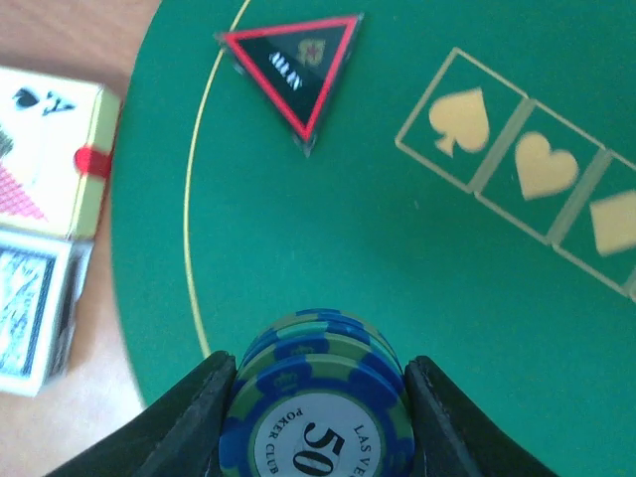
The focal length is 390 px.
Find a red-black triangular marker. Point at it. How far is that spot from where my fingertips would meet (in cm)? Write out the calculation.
Where the fingertips would meet: pixel (322, 375), depth ≈ 9.5 cm
Red-black triangular marker: pixel (294, 60), depth ≈ 17.2 cm
Ahead = object depth - fingertip depth = 17.2 - 9.5 = 7.7 cm
Right of the fingertips ≈ -1.2 cm
Down from the fingertips ≈ -11.3 cm
Total distance = sqrt(ahead^2 + right^2 + down^2) = sqrt(7.7^2 + (-1.2)^2 + (-11.3)^2) = 13.7 cm
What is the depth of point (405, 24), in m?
0.183
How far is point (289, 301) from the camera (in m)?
0.181
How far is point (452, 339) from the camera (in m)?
0.182
